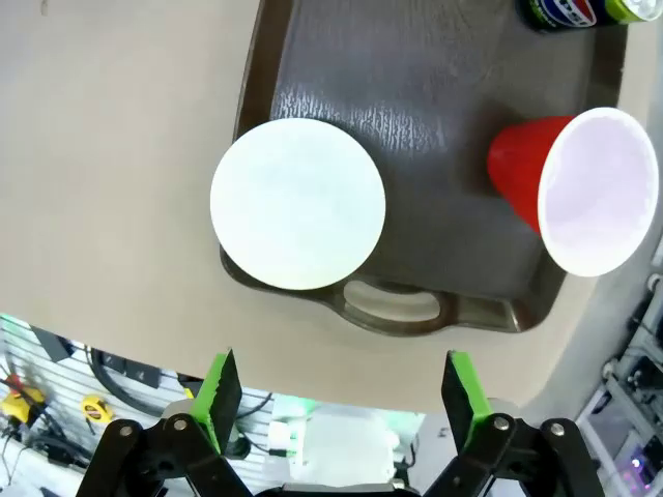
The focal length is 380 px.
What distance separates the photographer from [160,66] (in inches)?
10.06

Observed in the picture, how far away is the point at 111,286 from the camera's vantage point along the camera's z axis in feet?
1.08

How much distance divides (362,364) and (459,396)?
0.798 ft

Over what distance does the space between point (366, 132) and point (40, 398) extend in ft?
2.71

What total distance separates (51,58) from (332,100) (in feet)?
0.90

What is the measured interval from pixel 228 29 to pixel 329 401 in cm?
35.8

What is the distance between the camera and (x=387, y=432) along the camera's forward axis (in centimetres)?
55.1

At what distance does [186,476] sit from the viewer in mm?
75

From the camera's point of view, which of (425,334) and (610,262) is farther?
(425,334)

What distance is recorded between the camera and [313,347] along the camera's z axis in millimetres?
348

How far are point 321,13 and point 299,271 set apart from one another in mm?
190

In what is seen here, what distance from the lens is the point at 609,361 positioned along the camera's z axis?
157.6 centimetres

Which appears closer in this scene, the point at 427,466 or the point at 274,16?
the point at 274,16

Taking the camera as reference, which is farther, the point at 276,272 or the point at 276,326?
the point at 276,326

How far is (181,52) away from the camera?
0.25 meters

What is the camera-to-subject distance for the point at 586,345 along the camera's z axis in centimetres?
153.5

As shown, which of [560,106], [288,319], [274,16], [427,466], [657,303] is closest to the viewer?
[274,16]

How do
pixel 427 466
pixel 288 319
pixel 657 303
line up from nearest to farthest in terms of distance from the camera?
pixel 288 319
pixel 657 303
pixel 427 466

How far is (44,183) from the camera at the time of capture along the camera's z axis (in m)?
0.29

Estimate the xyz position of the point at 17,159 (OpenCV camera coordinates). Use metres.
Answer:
(-0.325, -0.100, 0.280)

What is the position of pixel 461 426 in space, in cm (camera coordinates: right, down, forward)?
(4.3, 5.7, 11.2)

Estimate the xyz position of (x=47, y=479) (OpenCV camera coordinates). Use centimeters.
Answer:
(-74.5, 58.3, 64.5)

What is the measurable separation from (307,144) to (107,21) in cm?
22.3
